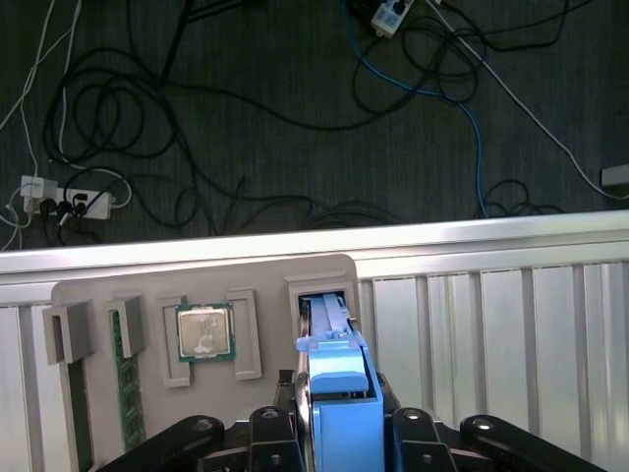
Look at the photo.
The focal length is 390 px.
Q: How wide is the processor chip near (203, 324) where the fingers would close on it? Use millimetres.
A: About 35 mm across.
Q: Could you estimate how far the white power strip near (387, 20) is from the camera? Use millimetres.
A: I'd estimate 1083 mm.
